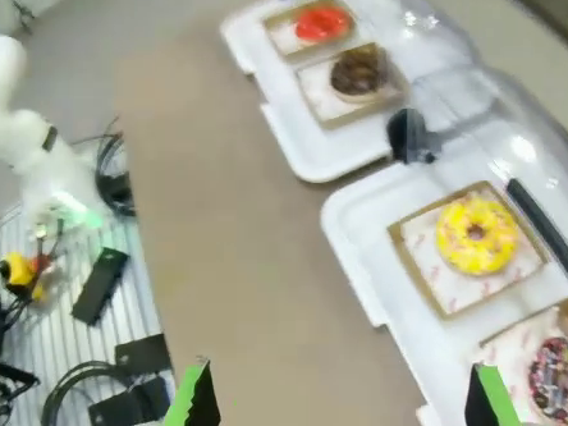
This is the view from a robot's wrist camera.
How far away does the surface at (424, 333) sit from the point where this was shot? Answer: 0.470 m
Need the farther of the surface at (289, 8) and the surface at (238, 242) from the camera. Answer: the surface at (289, 8)
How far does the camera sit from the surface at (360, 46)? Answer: 0.704 m
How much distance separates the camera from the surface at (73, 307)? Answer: 0.798 m
